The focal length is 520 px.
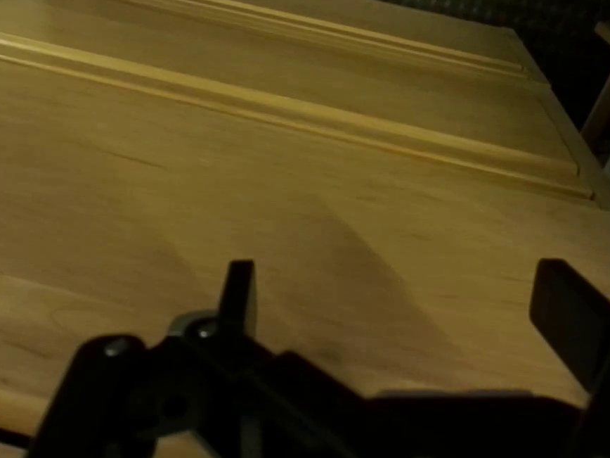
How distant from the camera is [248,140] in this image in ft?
1.141

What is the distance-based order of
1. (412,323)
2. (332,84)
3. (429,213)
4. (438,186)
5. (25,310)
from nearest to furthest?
(25,310)
(412,323)
(429,213)
(438,186)
(332,84)

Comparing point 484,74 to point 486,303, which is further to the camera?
point 484,74

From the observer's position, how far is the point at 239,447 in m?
0.101

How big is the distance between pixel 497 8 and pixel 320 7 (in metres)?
0.271

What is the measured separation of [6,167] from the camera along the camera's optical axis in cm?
27.8

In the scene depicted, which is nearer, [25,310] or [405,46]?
[25,310]

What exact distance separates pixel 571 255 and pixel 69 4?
506mm

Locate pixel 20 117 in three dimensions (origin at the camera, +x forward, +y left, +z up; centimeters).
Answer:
(32.3, 17.9, 7.0)

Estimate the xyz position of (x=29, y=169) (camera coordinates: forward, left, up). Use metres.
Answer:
(0.280, 0.150, 0.033)

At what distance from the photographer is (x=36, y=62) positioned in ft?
1.284

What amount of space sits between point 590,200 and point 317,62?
273 mm

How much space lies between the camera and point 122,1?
1.816 ft

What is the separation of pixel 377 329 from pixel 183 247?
0.328ft

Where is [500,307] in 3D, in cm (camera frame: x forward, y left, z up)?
(24.9, -9.4, -3.8)

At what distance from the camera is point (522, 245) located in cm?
29.5

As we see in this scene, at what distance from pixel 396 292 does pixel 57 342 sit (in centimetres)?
14.7

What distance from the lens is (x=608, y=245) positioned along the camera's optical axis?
1.014 feet

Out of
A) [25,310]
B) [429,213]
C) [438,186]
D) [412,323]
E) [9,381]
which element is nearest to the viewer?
[9,381]

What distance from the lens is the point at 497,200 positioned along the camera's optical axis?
333 mm

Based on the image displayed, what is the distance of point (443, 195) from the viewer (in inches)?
12.97

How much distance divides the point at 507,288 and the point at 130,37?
0.389 m

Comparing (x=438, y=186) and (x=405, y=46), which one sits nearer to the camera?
(x=438, y=186)
